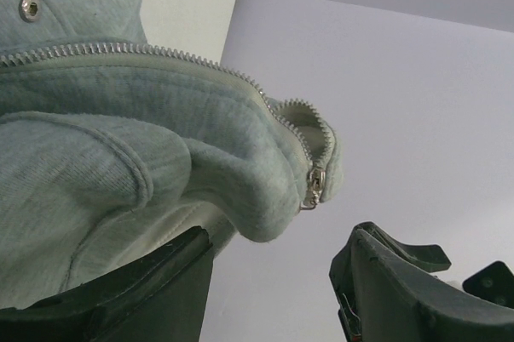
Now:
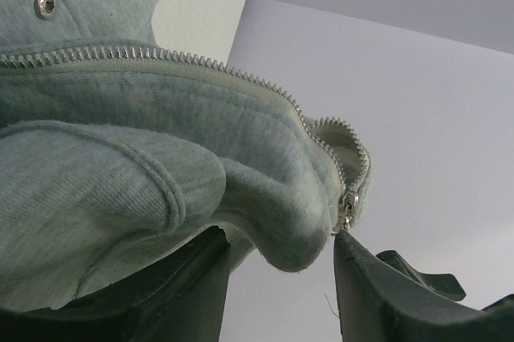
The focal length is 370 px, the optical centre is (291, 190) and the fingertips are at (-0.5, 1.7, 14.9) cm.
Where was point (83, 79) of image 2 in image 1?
[63, 74]
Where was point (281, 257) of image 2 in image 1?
[250, 228]
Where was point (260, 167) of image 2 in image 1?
[224, 146]
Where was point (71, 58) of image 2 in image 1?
[48, 55]
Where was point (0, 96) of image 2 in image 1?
out of view
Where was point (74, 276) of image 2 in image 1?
[65, 252]
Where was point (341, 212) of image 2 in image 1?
[309, 187]
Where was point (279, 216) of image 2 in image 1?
[243, 190]
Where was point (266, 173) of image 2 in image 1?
[228, 151]
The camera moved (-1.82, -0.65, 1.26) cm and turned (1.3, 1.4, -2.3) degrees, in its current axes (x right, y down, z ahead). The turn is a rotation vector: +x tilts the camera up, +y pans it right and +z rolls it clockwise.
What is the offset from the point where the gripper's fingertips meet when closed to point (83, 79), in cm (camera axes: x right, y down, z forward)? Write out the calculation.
Match in image 1: (63, 74)
Lens distortion: small
With the camera's turn undone = (63, 74) rotated by (-1.3, -1.4, 2.3) degrees = (57, 72)
Disparity in x = 57 - 83 = -26 px
Pixels from centre = 57 - 291 = -234 px
Depth = (focal length × move right - pixels from centre × move ahead) / disparity = (370 × (-1.82) - (-234) × 1.26) / (-26) = (-673.4 - (-294.84)) / (-26) = -378.56 / (-26) = 14.6 cm
Right of the camera = (x - centre x) × depth / focal length = (83 - 291) × 14.6 / 370 = -8.2 cm
Down from the camera = (y - centre y) × depth / focal length = (79 - 190) × 14.6 / 370 = -4.4 cm
Offset = (right, down, depth) - fingertips = (-8.2, -4.4, 14.6) - (-0.5, 1.7, 14.9) = (-7.7, -6.1, -0.3) cm
If I closed now, would that point be between the fingertips? no
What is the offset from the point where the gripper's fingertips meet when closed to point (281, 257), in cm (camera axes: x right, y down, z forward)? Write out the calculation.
Match in image 1: (250, 228)
Lens distortion: small
With the camera's turn undone = (250, 228) rotated by (-1.3, -1.4, 2.3) degrees = (239, 235)
Disparity in x = 239 - 281 = -42 px
Pixels from centre = 239 - 291 = -52 px
Depth = (focal length × move right - pixels from centre × move ahead) / disparity = (370 × (-1.82) - (-52) × 1.26) / (-42) = (-673.4 - (-65.52)) / (-42) = -607.88 / (-42) = 14.5 cm
Right of the camera = (x - centre x) × depth / focal length = (281 - 291) × 14.5 / 370 = -0.4 cm
Down from the camera = (y - centre y) × depth / focal length = (257 - 190) × 14.5 / 370 = 2.6 cm
Offset = (right, down, depth) - fingertips = (-0.4, 2.6, 14.5) - (-0.5, 1.7, 14.9) = (0.1, 0.9, -0.4) cm
If I closed now, would that point be between the fingertips? yes
